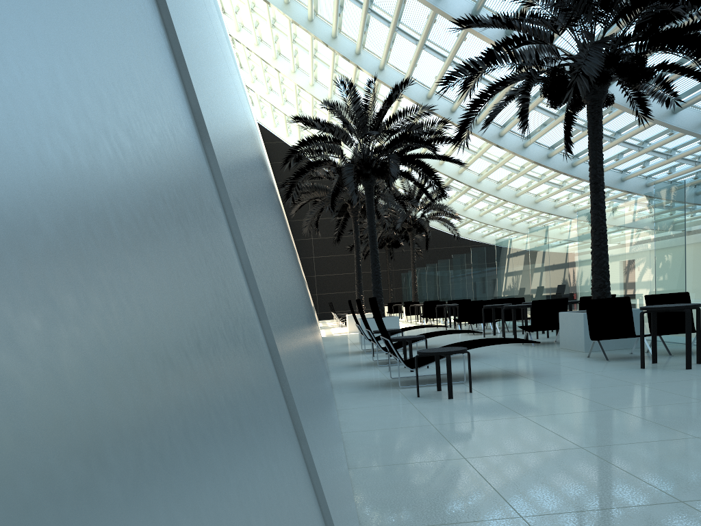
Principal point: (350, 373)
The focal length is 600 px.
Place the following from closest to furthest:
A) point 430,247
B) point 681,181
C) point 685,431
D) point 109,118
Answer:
point 109,118 → point 685,431 → point 681,181 → point 430,247

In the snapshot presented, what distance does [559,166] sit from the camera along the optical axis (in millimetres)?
21453

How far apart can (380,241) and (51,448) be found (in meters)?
37.0

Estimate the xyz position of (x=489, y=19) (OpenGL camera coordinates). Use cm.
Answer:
(223, 568, -956)

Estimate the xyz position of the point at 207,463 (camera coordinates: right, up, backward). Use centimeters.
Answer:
(-13, -8, -54)

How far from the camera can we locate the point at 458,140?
10.8 m

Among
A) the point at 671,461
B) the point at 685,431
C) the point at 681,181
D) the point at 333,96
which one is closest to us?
the point at 671,461

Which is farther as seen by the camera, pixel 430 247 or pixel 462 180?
pixel 430 247

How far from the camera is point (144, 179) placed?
2.12 ft

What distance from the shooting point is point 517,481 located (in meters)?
3.50

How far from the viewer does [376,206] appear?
20801 mm

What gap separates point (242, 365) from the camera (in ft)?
3.05

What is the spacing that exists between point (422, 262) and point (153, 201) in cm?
4054

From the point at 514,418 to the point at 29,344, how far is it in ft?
17.1

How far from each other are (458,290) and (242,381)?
77.4 ft

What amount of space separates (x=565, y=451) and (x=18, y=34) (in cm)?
410

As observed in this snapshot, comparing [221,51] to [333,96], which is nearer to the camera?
[221,51]

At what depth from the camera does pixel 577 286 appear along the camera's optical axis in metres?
13.8

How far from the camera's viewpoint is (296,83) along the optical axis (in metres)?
26.5

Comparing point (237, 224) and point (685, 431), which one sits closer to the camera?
point (237, 224)

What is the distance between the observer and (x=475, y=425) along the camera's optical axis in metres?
5.06

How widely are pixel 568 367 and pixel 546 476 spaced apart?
502cm

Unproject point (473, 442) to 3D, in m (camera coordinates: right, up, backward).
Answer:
(0.93, -0.51, -4.51)
